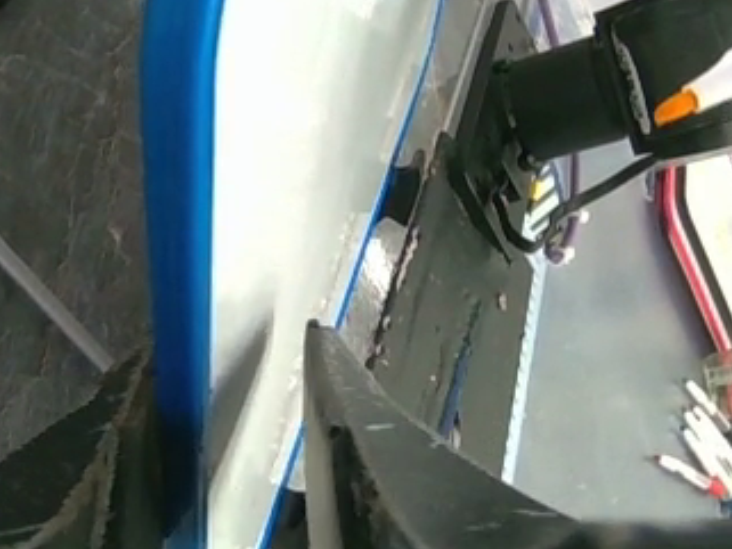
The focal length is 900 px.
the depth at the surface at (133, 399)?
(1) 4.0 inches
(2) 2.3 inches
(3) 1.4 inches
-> (1) 4.0 inches
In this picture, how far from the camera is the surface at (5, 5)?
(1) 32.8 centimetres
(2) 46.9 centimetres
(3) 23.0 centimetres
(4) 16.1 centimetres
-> (3) 23.0 centimetres
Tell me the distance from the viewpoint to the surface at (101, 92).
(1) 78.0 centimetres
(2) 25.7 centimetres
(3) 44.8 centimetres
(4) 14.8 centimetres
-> (2) 25.7 centimetres
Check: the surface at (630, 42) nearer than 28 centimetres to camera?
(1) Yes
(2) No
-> (2) No
